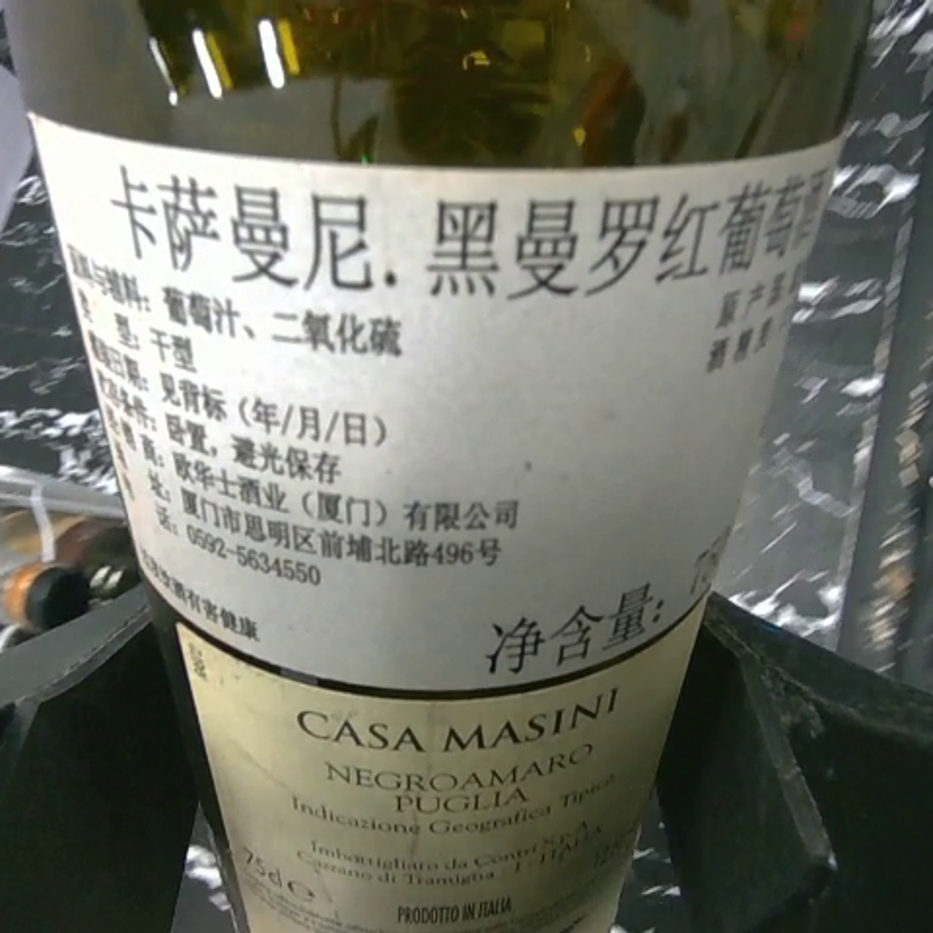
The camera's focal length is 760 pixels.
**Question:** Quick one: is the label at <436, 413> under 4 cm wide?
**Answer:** no

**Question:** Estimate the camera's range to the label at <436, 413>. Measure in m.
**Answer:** 0.053 m

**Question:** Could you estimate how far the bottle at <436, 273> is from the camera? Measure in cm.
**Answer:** 4.8 cm

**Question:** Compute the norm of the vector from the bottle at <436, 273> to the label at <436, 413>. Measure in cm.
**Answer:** 1.0 cm

